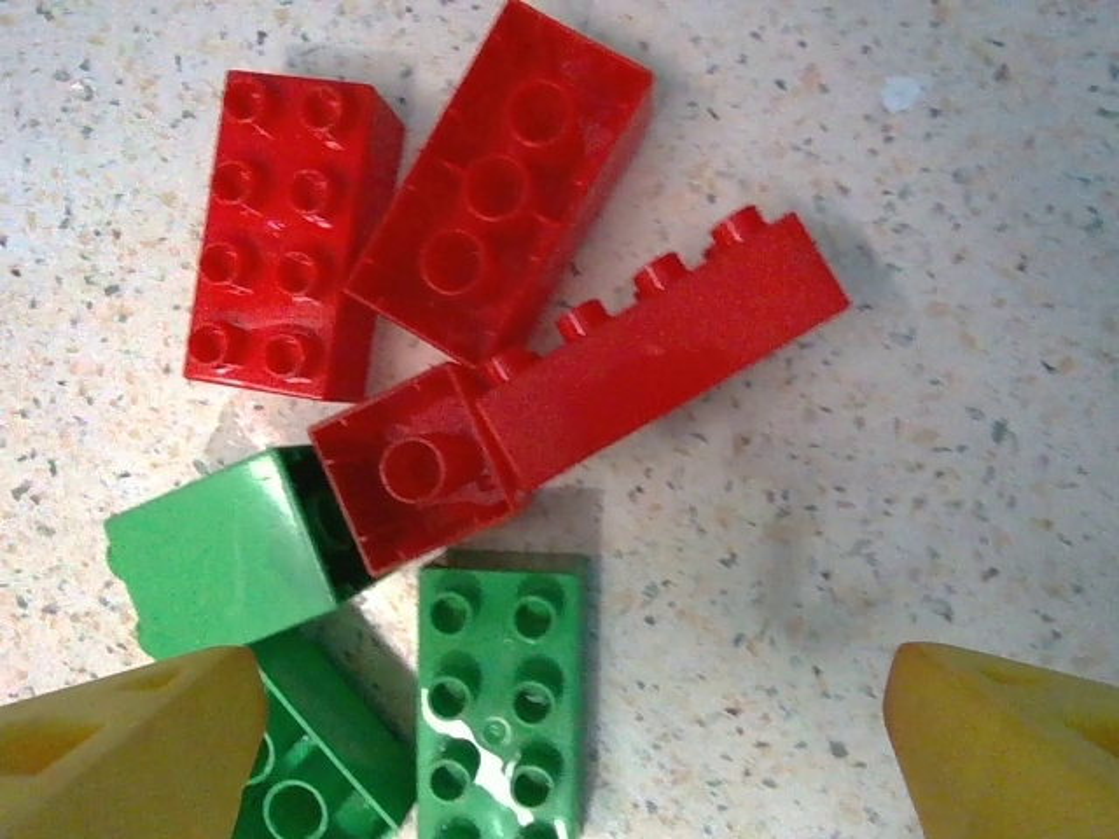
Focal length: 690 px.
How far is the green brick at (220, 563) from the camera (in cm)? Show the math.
Physical size ≈ 4.3 cm
Edges: (133, 600), (339, 513)
Size in the image = sqrt((339 - 133)^2 + (600 - 513)^2) = 224 px
Distance from the camera = focal length * physical size / size in the image = 690 * 4.3 / 224 = 13.2 cm
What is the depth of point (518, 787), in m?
0.135
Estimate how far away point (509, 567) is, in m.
0.140
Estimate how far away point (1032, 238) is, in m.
0.138
